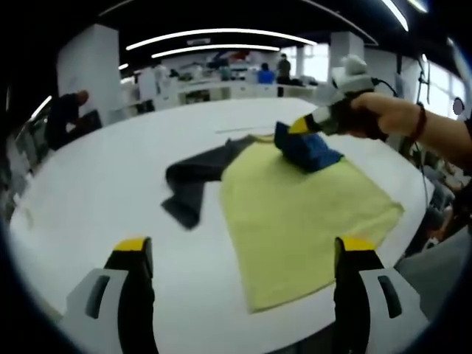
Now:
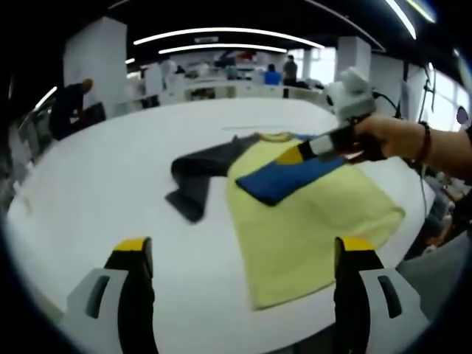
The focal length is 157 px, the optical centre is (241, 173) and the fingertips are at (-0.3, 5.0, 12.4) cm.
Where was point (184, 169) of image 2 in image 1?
[178, 175]
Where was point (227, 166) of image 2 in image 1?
[221, 170]
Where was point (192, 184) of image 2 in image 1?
[187, 190]
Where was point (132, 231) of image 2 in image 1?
[130, 234]
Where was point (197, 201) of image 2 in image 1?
[192, 207]
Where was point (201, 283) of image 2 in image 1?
[199, 287]
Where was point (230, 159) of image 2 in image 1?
[224, 163]
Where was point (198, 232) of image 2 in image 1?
[193, 237]
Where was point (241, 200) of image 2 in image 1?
[236, 204]
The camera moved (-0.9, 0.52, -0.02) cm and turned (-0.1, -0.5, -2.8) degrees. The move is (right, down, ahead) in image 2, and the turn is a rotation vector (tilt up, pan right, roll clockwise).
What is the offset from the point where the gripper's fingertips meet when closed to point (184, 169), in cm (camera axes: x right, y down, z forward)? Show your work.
Match in image 1: (178, 175)
Lens distortion: small
Without the rotation = (178, 175) rotated by (0.1, 0.5, 2.8) degrees = (180, 172)
Parallax in x = 180 - 184 = -4 px, too small to triangulate
Depth ≈ 30.5 cm
Right of the camera ≈ -11.6 cm
Down from the camera ≈ -0.8 cm
From the fingertips = (right, down, depth) - fingertips = (-11.6, -0.8, 30.5) - (-0.3, 5.0, 12.4) = (-11.3, -5.8, 18.1) cm
Would closing now pinch that exact spot? no
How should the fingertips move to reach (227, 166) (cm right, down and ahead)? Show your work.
Match in image 1: (221, 170)
Lens distortion: small
Without the rotation = (221, 170) rotated by (0.1, 0.5, 2.8) degrees = (223, 169)
Parallax in x = 223 - 227 = -4 px, too small to triangulate
Depth ≈ 33.6 cm
Right of the camera = (x - centre x) * depth / focal length = (227 - 241) * 33.6 / 157 = -3.0 cm
Down from the camera = (y - centre y) * depth / focal length = (166 - 173) * 33.6 / 157 = -1.5 cm
From the fingertips = (right, down, depth) - fingertips = (-3.0, -1.5, 33.6) - (-0.3, 5.0, 12.4) = (-2.7, -6.5, 21.2) cm
Would closing now pinch that exact spot? no
